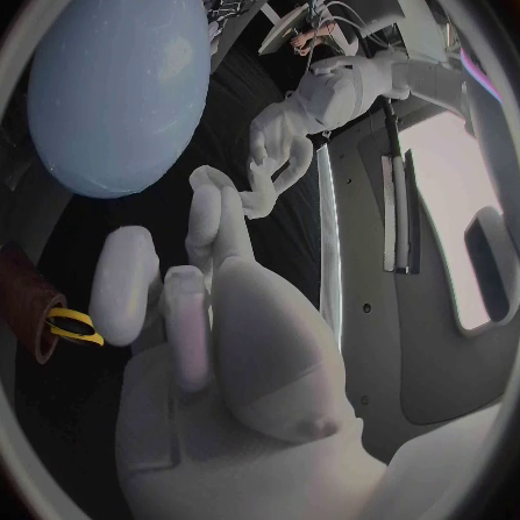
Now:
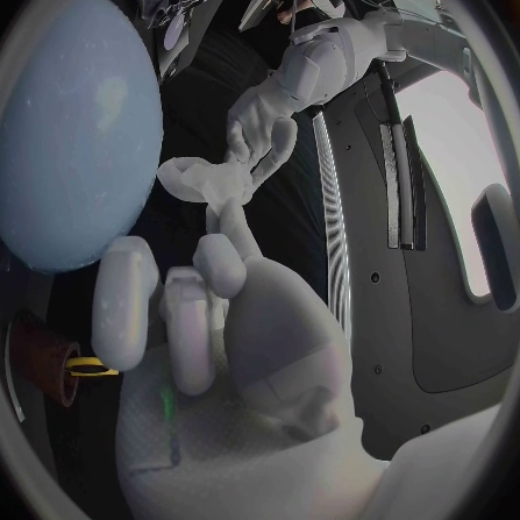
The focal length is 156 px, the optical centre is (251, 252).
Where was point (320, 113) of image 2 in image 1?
[325, 145]
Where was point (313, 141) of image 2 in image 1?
[316, 172]
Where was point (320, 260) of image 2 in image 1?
[313, 286]
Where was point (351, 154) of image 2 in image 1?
[351, 187]
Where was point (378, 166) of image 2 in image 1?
[376, 200]
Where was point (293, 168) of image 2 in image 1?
[297, 195]
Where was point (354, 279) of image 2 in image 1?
[346, 310]
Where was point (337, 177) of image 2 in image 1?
[337, 208]
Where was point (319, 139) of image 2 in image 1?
[321, 170]
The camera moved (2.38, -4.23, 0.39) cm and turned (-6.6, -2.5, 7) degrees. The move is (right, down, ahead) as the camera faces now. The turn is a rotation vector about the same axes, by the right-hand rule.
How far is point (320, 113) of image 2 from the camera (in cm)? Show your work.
In image 1: (325, 145)
Lens distortion: too large to triangulate
Estimated depth ≈ 225.9 cm
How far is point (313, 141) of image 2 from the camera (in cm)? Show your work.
In image 1: (316, 172)
Lens distortion: too large to triangulate
Estimated depth ≈ 208.1 cm
